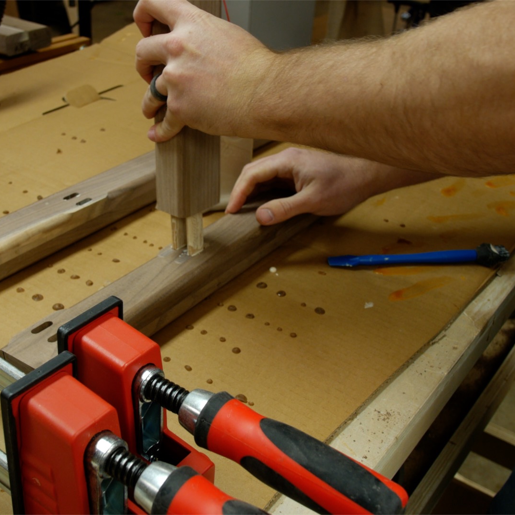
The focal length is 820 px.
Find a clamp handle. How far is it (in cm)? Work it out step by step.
Position in the image: (294, 460)
Edge pixels: (199, 416), (401, 509)
Size in the image = √((401 − 199)² + (509 − 416)²) = 222 px
Physical size ≈ 13.2 cm
Distance = focal length × physical size ÷ size in the image = 820 × 13.2 ÷ 222 = 48.8 cm
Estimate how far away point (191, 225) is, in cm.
78.8
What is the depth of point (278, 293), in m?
0.803
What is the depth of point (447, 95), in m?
0.567
